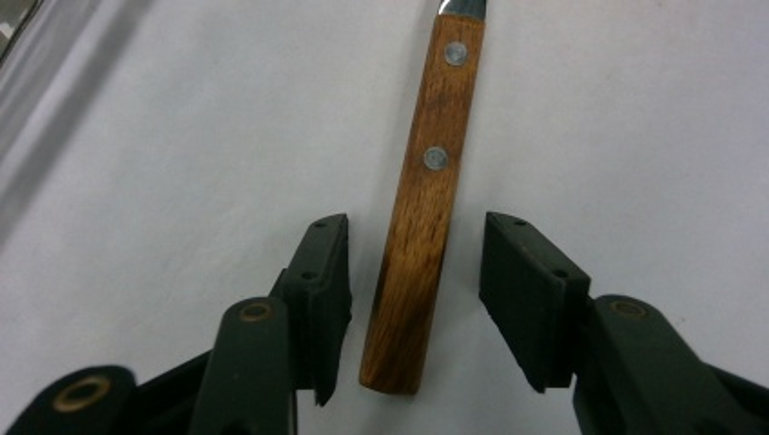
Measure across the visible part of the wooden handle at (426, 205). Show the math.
Real size: about 1.4 cm
Opposite edges: (396, 199), (449, 210)
Size in the image = sqrt((449 - 396)^2 + (210 - 199)^2) = 54 px
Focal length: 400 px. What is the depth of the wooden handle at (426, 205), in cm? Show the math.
Distance from the camera = focal length * real size / size in the image = 400 * 1.4 / 54 = 10.4 cm
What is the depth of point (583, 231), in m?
0.109
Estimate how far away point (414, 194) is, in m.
0.100
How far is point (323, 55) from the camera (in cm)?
11.1
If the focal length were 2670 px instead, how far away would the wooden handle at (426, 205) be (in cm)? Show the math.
Distance from the camera = focal length * real size / size in the image = 2670 * 1.4 / 54 = 69.2 cm
